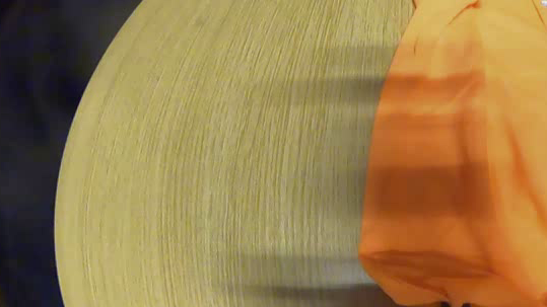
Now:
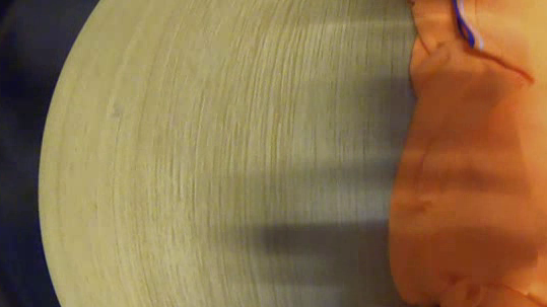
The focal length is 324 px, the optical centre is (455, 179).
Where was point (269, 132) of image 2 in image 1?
[321, 25]
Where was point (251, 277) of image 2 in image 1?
[286, 103]
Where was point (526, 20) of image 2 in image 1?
out of view
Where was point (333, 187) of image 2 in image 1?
[360, 51]
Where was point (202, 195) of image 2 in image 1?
[262, 59]
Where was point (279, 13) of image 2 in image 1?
out of view
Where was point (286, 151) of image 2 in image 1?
[332, 33]
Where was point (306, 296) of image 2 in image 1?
[328, 112]
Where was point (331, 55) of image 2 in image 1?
out of view
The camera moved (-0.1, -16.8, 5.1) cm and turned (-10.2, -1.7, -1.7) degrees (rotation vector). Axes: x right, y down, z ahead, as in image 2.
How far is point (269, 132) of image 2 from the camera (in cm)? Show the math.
In image 1: (321, 25)
Lens distortion: too large to triangulate
Estimated depth ≈ 15.9 cm
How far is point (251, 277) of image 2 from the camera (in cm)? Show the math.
In image 1: (286, 103)
Lens distortion: too large to triangulate
Estimated depth ≈ 15.0 cm
